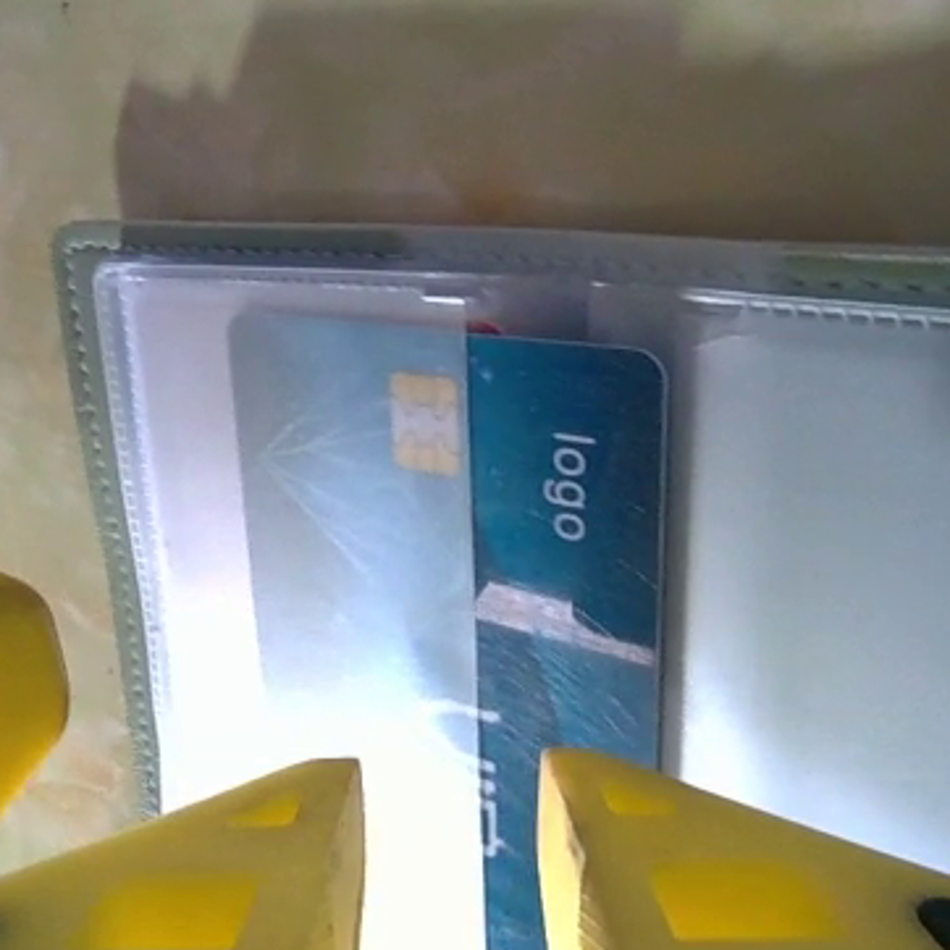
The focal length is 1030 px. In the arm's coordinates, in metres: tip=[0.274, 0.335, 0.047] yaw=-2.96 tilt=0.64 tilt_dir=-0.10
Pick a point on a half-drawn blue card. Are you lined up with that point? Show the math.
Half-drawn blue card: at (570, 534)
Spot straight below the gripper: (564, 699)
Offset right in the image ≈ 0.000 m
Offset up in the image ≈ 0.019 m
Image right, in the arm's axes = (cos(yaw), sin(yaw)) = (cos(-2.96), sin(-2.96)) = (-0.984, -0.181)
Image up, in the arm's axes = (-sin(yaw), cos(yaw)) = (0.181, -0.984)
Move = offset right × image right + offset up × image up = 0.000 × (-0.984, -0.181) + 0.019 × (0.181, -0.984) = (0.003, -0.019) m
Target = tip + move = (0.274, 0.335) + (0.003, -0.019) = (0.277, 0.316) m
Distance to move = √(0.003² + (-0.019)²) = 0.019 m
Lined up (within 0.02 m)? 0.019 < 0.02, so yes
